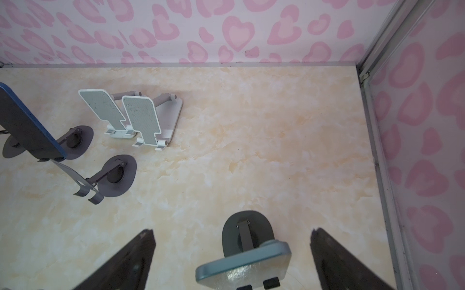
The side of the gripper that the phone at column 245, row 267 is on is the right.
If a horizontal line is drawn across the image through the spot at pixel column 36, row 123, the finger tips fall below it.
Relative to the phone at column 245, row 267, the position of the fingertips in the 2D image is higher.
